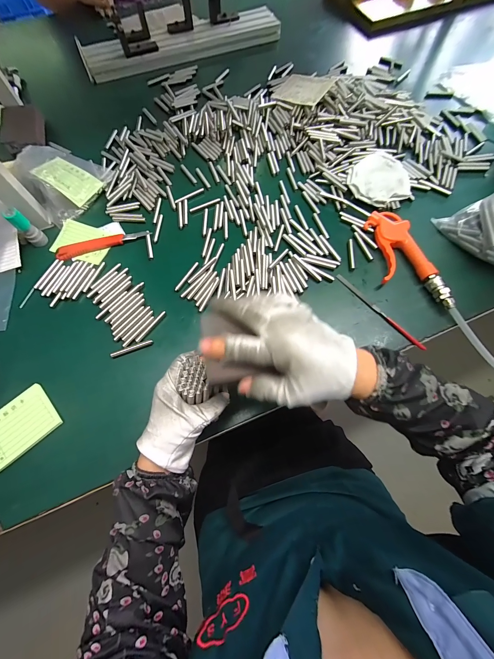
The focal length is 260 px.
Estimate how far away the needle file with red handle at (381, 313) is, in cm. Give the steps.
Endpoints: (335, 275), (425, 350)
Physical span ≈ 16.9 cm
Span in the image = √((425 − 335)² + (350 − 275)²) = 117 px
Depth = focal length × physical span ÷ span in the image = 260 × 16.9 ÷ 117 = 37.6 cm
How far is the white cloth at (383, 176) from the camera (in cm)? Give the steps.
Endpoints: (346, 182), (410, 182)
Physical span ≈ 11.3 cm
Span in the image = 410 − 346 = 64 px
Depth = focal length × physical span ÷ span in the image = 260 × 11.3 ÷ 64 = 45.9 cm
